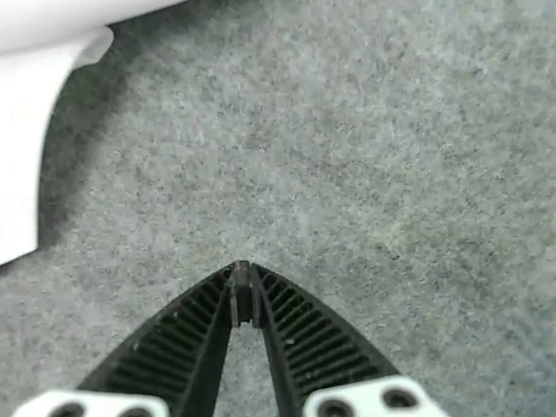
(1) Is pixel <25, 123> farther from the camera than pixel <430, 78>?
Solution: no
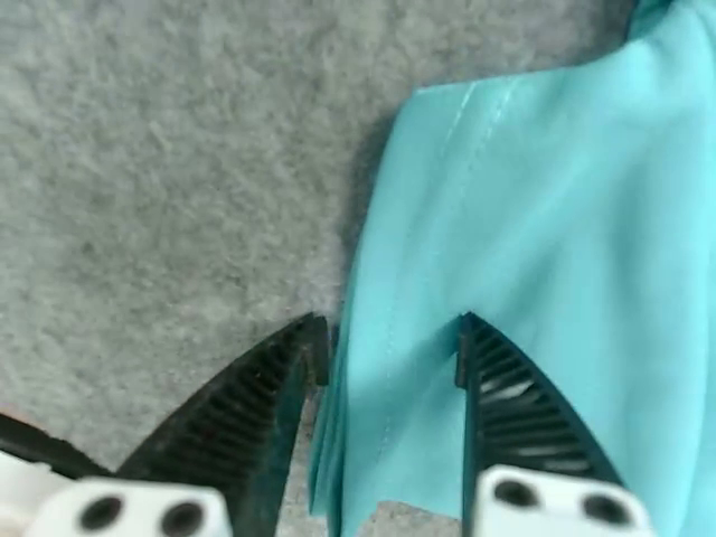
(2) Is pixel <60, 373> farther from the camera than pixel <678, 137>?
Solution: yes
